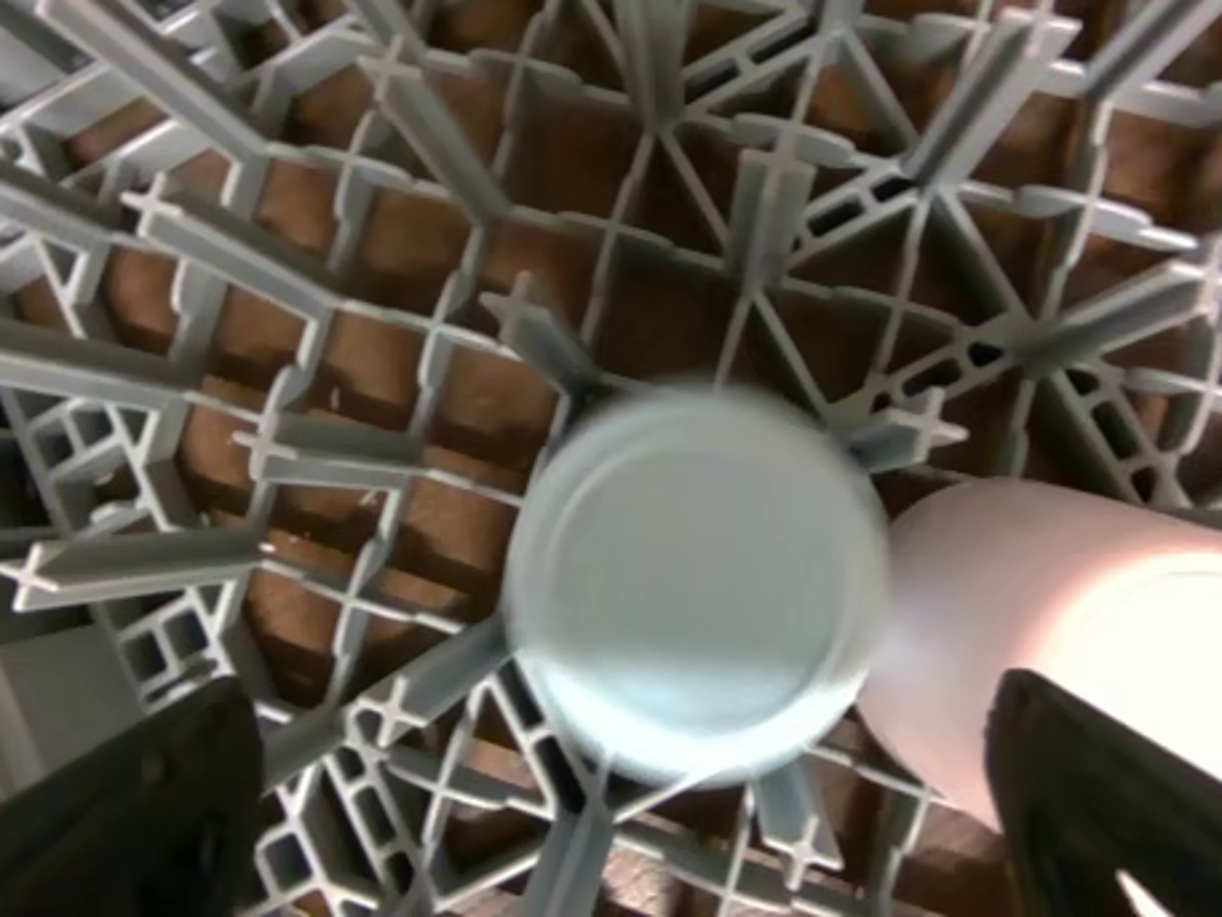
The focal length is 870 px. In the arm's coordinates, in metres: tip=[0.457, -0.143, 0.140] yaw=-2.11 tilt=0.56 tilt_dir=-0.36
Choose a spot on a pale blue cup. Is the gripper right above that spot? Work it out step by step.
Pale blue cup: at (693, 584)
Going straight down, the gripper lands at: (632, 690)
Offset right in the image ~ 0.009 m
Offset up in the image ~ 0.016 m
Image right, in the arm's axes = (cos(yaw), sin(yaw)) = (cos(-2.11), sin(-2.11)) = (-0.513, -0.858)
Image up, in the arm's axes = (-sin(yaw), cos(yaw)) = (0.858, -0.513)
Move = offset right * image right + offset up * image up = 0.009 * (-0.513, -0.858) + 0.016 * (0.858, -0.513) = (0.009, -0.016) m
Target = tip + move = (0.457, -0.143) + (0.009, -0.016) = (0.466, -0.159) m
Length of the move = sqrt(0.009**2 + (-0.016)**2) = 0.018 m
Lined up (within 0.02 m)? 0.018 < 0.02, so yes
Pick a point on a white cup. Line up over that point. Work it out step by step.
White cup: at (1148, 677)
Going straight down, the gripper lands at: (632, 690)
Offset right in the image ~ 0.073 m
Offset up in the image ~ 0.004 m
Image right, in the arm's axes = (cos(yaw), sin(yaw)) = (cos(-2.11), sin(-2.11)) = (-0.513, -0.858)
Image up, in the arm's axes = (-sin(yaw), cos(yaw)) = (0.858, -0.513)
Move = offset right * image right + offset up * image up = 0.073 * (-0.513, -0.858) + 0.004 * (0.858, -0.513) = (-0.034, -0.065) m
Target = tip + move = (0.457, -0.143) + (-0.034, -0.065) = (0.423, -0.208) m
Length of the move = sqrt((-0.034)**2 + (-0.065)**2) = 0.073 m
Lined up already (within 0.02 m)? 0.073 >= 0.02, so no
